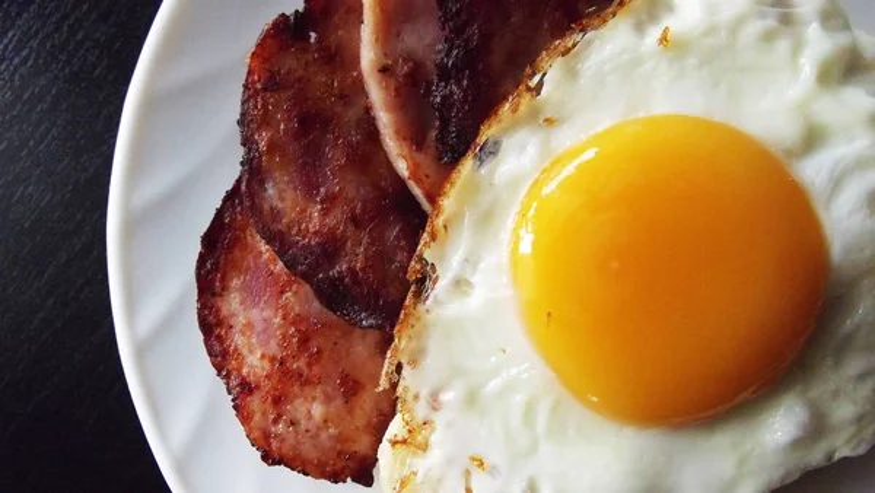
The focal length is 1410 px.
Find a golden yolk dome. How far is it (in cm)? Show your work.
Location: (668, 267)
Opposite edges: (522, 305), (820, 229)
Span in pixels = √((820 − 522)² + (305 − 229)²) = 308 px
Physical span ≈ 4.0 cm
Depth = focal length × physical span ÷ span in pixels = 1410 × 4.0 ÷ 308 = 18.3 cm
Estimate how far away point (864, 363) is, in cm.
18.5
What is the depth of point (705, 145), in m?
0.184
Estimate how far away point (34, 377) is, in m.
0.255
